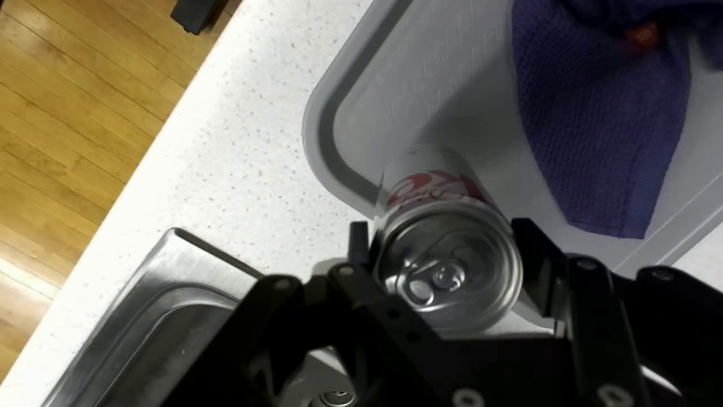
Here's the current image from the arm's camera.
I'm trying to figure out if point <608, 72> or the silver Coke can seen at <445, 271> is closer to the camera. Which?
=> the silver Coke can seen at <445, 271>
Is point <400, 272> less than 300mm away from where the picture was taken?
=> Yes.
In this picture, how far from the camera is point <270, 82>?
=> Roughly 28.3cm.
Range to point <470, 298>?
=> 14.5cm, roughly.
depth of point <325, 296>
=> Somewhere near 12.1cm.
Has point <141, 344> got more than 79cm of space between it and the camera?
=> No.
